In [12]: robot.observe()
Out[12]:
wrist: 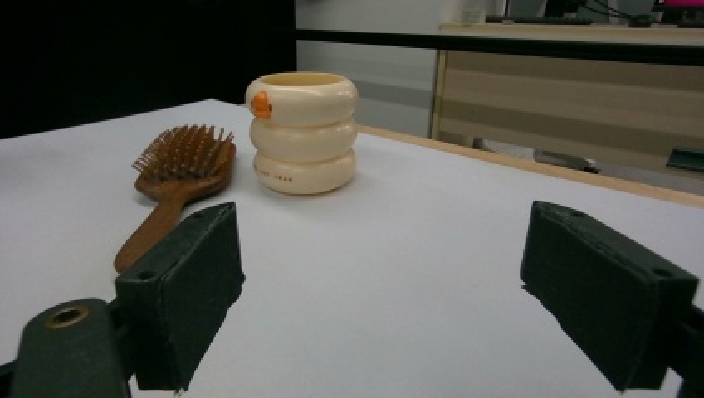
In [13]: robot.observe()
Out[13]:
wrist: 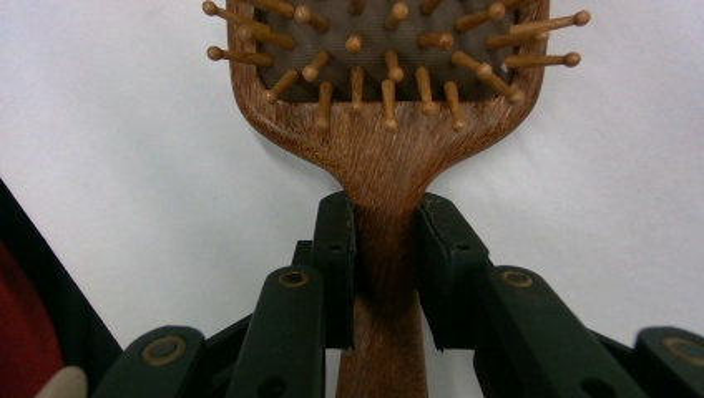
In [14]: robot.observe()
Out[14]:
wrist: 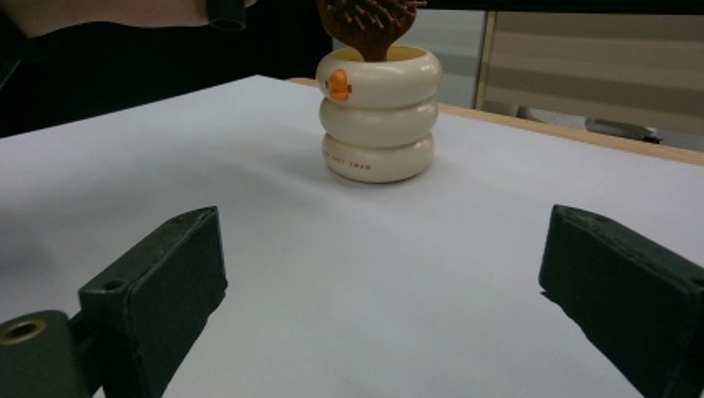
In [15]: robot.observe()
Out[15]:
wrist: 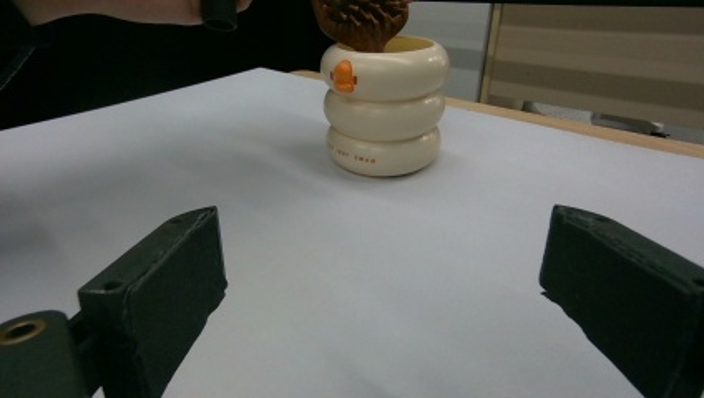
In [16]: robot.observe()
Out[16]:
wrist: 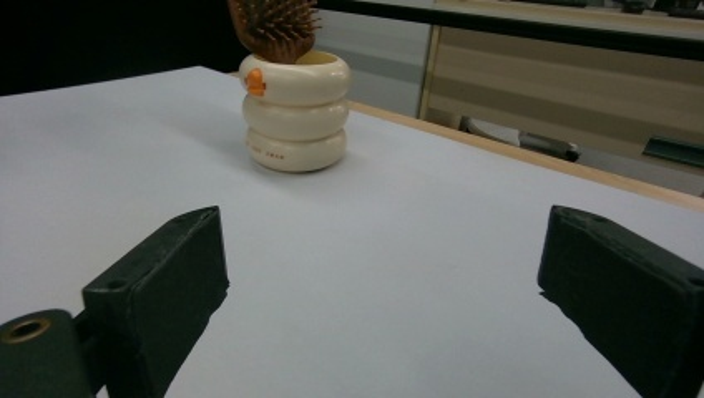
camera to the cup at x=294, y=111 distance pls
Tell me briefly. Approximately 0.315 m.
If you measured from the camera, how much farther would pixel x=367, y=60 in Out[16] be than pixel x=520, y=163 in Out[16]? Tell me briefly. Looks like 1.209 m.
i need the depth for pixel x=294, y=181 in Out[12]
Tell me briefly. Pixel x=294, y=181 in Out[12] sits about 0.325 m away.
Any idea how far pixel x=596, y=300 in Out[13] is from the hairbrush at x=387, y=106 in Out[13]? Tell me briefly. Estimated: 0.092 m.
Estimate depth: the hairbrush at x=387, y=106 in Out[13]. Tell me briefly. 0.074 m or so.
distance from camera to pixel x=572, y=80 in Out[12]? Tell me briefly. The depth is 1.217 m.
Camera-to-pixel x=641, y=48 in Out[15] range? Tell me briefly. 1.100 m.
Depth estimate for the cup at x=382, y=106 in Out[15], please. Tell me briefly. The cup at x=382, y=106 in Out[15] sits about 0.272 m away.
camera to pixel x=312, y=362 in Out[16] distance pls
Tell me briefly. 0.181 m from the camera.
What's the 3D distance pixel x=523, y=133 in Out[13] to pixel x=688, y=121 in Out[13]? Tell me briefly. Best guess: 0.048 m.
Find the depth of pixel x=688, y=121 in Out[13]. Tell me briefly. Depth: 0.105 m.
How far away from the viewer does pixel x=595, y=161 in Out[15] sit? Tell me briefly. About 0.320 m from the camera.
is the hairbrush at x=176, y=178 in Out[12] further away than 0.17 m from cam Yep.
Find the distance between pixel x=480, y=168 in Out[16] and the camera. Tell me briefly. Around 0.385 m.
